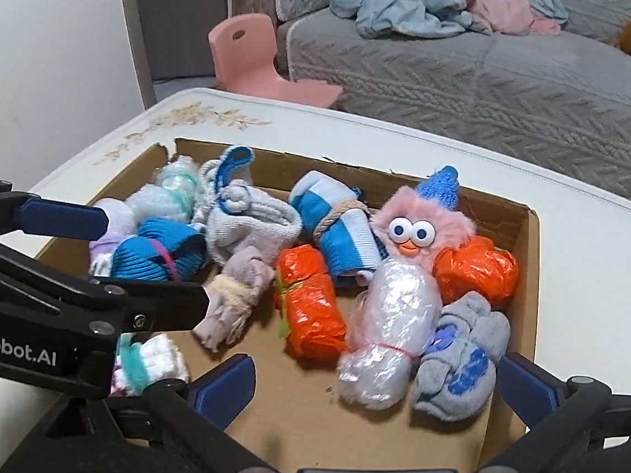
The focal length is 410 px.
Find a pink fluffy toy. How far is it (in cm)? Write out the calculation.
Position in the image: (417, 222)
Endpoints: (389, 253), (457, 194)
Span in the image = √((457 - 389)² + (253 - 194)²) = 90 px
True span ≈ 6.0 cm
Depth = focal length × true span / span in the image = 410 × 6.0 / 90 = 27.3 cm
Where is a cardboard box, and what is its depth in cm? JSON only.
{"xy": [295, 423], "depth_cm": 20.7}
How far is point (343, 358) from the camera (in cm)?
20.8
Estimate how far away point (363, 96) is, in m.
1.122
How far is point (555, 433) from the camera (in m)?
0.071
